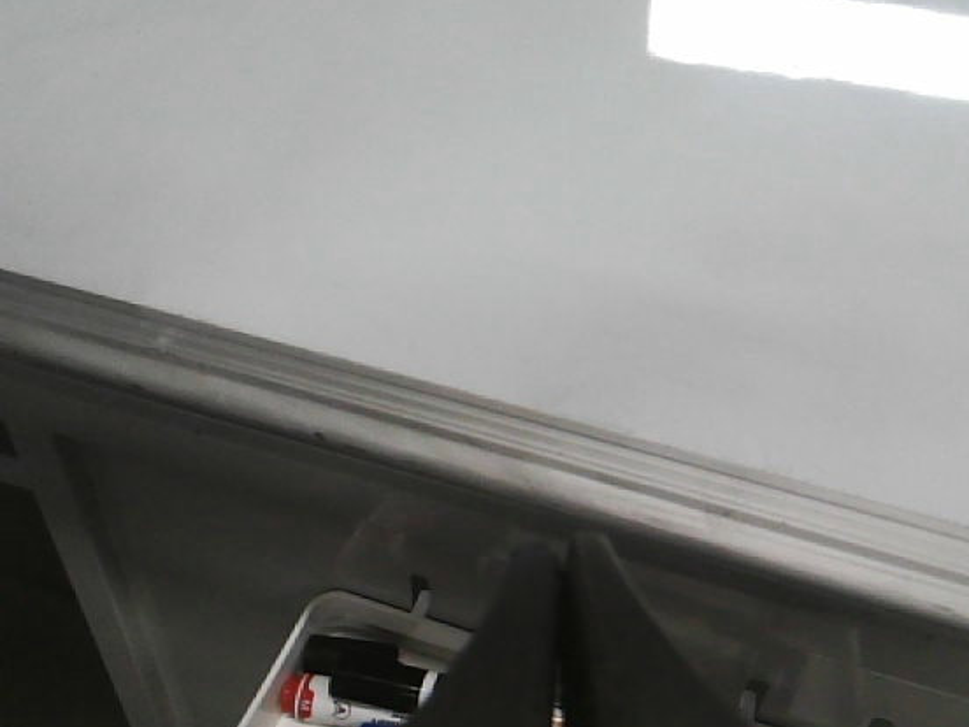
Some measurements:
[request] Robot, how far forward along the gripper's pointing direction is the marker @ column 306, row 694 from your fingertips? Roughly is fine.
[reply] 6 in.
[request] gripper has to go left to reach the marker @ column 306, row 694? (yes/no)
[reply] Yes.
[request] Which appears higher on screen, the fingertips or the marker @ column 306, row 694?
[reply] The fingertips.
